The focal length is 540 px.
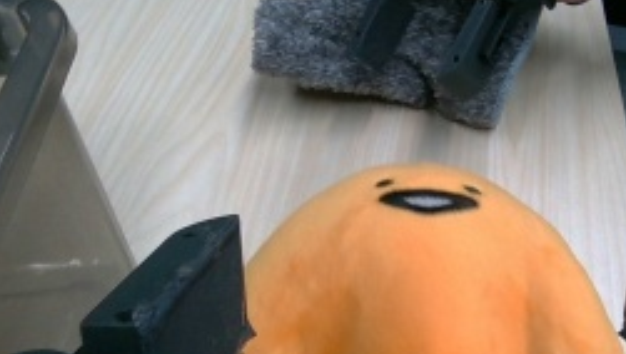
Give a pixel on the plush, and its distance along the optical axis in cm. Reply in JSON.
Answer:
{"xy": [422, 335], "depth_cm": 11.4}

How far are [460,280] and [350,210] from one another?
0.040 metres

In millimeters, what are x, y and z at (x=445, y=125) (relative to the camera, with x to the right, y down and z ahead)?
(78, -30, 313)

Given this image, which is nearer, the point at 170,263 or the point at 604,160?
the point at 170,263

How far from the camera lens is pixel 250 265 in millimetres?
162

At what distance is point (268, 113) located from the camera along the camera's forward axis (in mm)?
337

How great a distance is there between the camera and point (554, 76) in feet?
1.095

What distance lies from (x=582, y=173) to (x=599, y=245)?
0.048 metres

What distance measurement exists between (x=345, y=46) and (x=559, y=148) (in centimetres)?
13.6

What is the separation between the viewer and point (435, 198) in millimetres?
147

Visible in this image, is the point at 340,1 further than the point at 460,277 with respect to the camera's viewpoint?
Yes

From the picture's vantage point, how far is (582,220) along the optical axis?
0.257 metres

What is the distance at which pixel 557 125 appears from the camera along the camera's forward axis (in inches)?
11.96

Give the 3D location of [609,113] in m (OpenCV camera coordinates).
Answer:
(0.178, -0.039, 0.307)

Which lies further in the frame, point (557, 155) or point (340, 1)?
point (340, 1)

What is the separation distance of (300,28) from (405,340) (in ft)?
0.759

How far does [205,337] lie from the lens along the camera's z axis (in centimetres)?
8.3

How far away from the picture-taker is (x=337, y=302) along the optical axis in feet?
0.419
